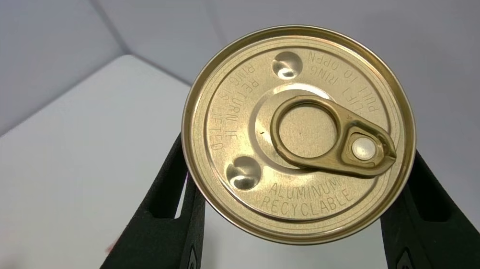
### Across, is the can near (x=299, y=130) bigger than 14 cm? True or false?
False

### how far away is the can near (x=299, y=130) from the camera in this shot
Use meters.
It's 0.091 m away.

